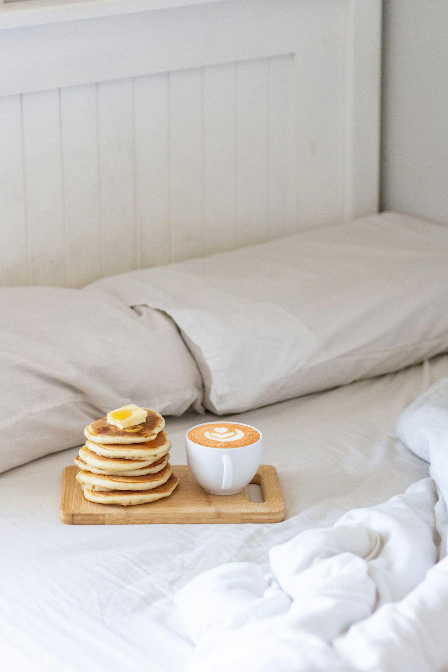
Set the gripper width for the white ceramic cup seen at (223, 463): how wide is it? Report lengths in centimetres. Approximately 8.6 centimetres.
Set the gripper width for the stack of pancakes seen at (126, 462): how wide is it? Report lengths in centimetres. Approximately 11.0 centimetres.
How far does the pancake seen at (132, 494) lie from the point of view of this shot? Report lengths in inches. Approximately 56.4 inches.
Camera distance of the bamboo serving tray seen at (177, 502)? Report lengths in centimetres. Approximately 143.9 centimetres.
